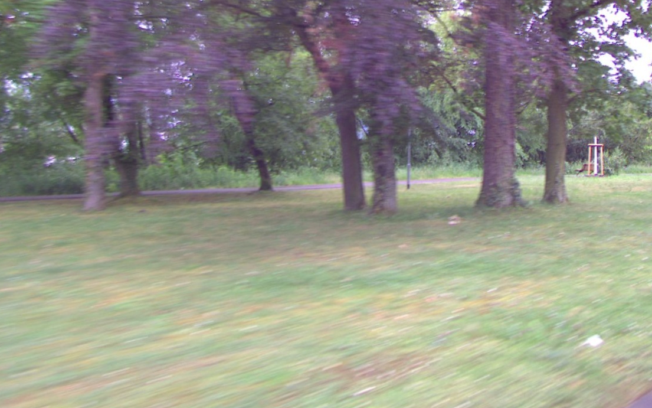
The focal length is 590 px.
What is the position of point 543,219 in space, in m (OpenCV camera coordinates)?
(3.60, 0.26, 9.48)

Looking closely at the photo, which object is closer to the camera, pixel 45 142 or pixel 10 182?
pixel 10 182

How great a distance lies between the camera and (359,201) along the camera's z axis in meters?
14.1

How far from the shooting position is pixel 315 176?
89.5 feet

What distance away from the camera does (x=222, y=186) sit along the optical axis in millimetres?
24449

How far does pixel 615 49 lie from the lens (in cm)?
1228

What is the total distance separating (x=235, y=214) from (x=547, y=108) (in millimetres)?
7931

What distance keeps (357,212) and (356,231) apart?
11.9ft

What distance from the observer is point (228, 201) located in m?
18.0

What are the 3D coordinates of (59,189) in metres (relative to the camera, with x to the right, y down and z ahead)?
(-9.28, -0.54, 21.49)

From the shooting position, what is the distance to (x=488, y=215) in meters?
10.8

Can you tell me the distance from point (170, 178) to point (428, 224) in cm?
1872

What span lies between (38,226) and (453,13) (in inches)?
350

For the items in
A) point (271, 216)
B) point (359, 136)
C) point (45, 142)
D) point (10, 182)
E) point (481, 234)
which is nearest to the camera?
point (481, 234)

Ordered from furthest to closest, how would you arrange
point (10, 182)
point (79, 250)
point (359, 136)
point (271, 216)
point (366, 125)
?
point (10, 182) > point (359, 136) > point (271, 216) > point (366, 125) > point (79, 250)

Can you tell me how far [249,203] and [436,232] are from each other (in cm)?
857

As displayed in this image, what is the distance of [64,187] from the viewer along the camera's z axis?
70.9ft

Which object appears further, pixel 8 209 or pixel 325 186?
pixel 325 186

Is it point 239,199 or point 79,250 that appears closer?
point 79,250

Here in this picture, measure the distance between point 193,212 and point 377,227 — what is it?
557 cm

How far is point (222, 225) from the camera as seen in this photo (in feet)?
38.2

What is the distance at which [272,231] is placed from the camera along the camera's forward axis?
34.3 ft

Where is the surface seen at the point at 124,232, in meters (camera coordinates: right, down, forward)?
(-3.50, 0.46, 10.70)
